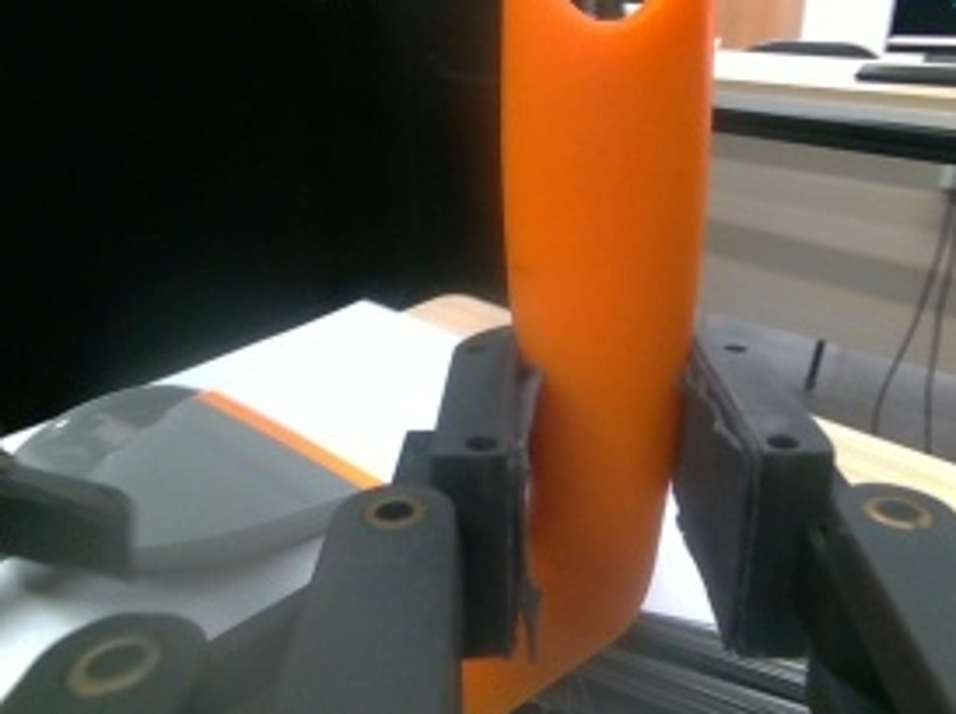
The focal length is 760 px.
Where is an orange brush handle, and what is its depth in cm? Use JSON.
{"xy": [604, 243], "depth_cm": 8.5}
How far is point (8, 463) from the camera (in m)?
0.20
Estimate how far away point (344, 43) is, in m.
1.44
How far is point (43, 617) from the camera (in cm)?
33.1
